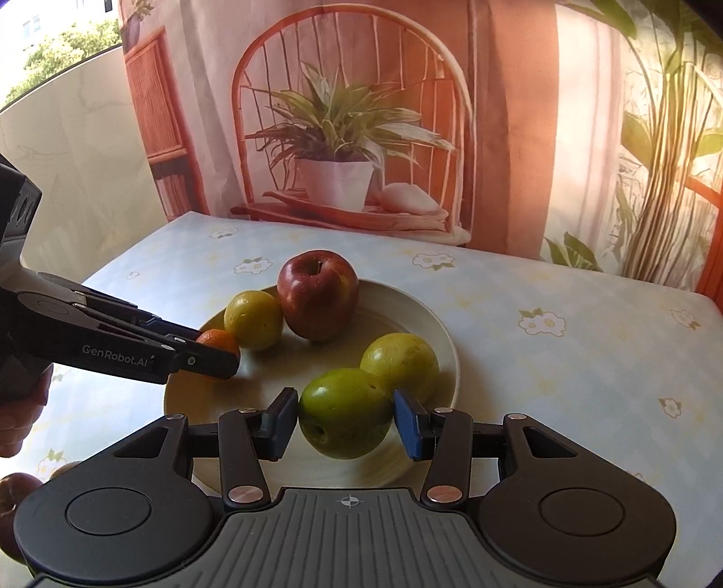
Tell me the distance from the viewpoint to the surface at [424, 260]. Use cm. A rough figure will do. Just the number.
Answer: 35
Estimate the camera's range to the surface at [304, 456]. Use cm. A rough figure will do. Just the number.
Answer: 18
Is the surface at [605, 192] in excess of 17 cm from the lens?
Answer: yes
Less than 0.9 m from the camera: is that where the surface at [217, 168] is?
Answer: yes
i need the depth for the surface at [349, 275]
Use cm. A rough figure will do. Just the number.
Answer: 24
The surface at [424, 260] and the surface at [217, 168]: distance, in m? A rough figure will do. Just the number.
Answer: 0.48
